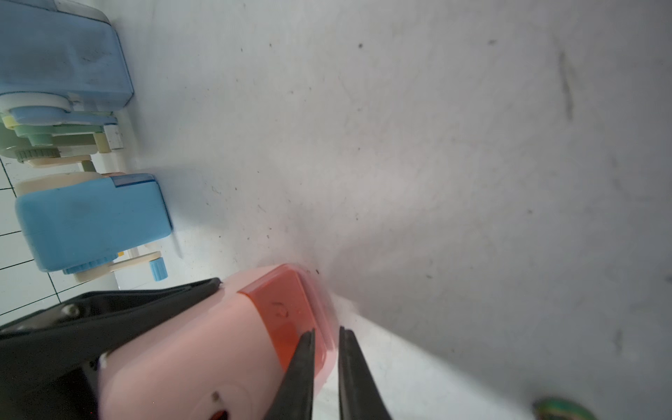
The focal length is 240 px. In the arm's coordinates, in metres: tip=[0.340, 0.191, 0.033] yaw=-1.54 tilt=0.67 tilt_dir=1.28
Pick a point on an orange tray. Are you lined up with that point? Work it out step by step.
Orange tray: at (287, 309)
Where the gripper would land if lowered straight down: (353, 316)
Gap right in the picture ≈ -0.023 m
Gap up in the picture ≈ 0.005 m
Picture right, in the arm's axes = (cos(yaw), sin(yaw)) = (cos(-1.54), sin(-1.54)) = (0.031, -1.000)
Picture up, in the arm's axes = (-sin(yaw), cos(yaw)) = (1.000, 0.031)
Move = gap right × picture right + gap up × picture up = -0.023 × (0.031, -1.000) + 0.005 × (1.000, 0.031) = (0.004, 0.023) m
Target = tip + move = (0.340, 0.191) + (0.004, 0.023) = (0.344, 0.214) m
Length of the move = √(0.004² + 0.023²) = 0.023 m
Lined up (within 0.02 m)? 0.023 ≥ 0.02, so no
